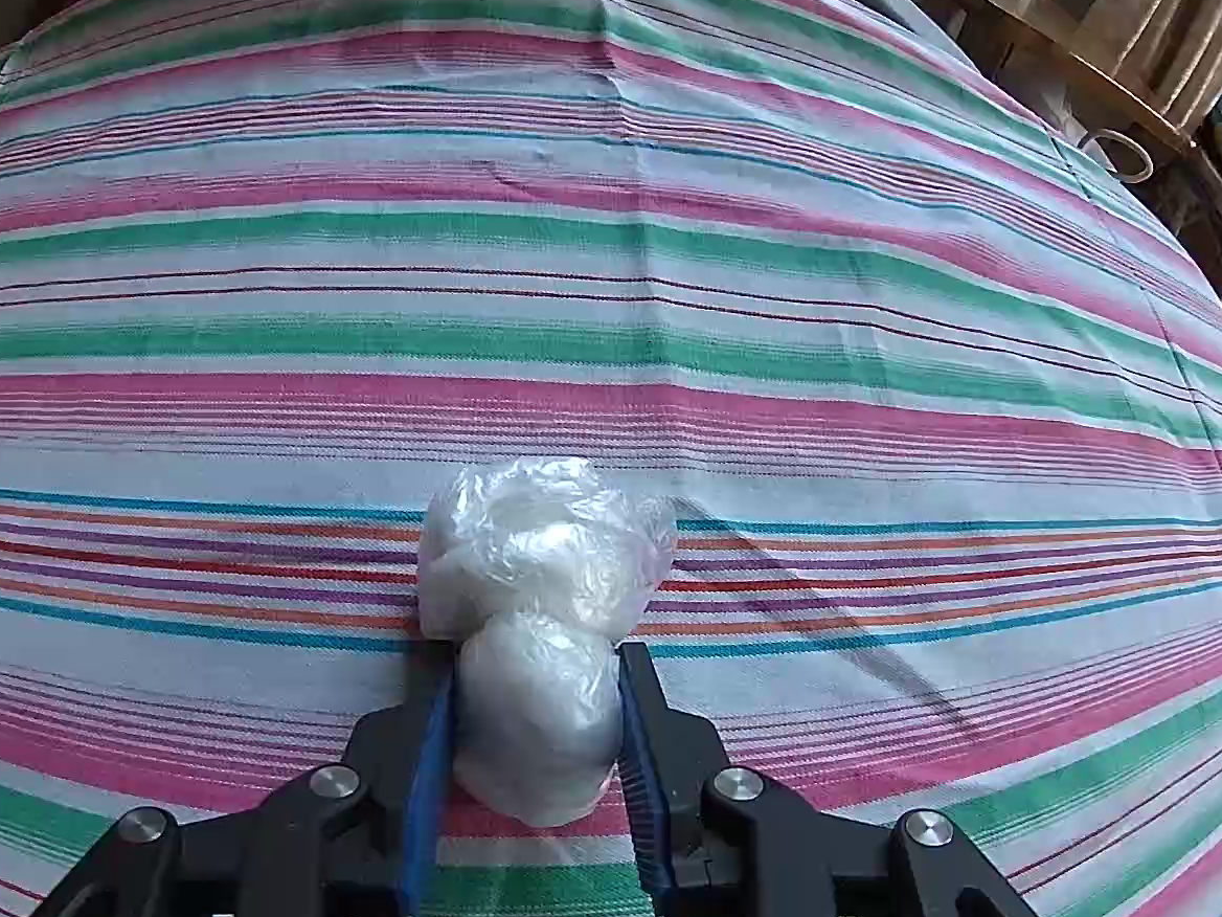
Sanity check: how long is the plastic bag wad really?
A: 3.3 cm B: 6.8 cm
B
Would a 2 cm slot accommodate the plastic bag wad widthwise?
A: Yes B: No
B
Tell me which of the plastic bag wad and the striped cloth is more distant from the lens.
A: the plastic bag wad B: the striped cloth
B
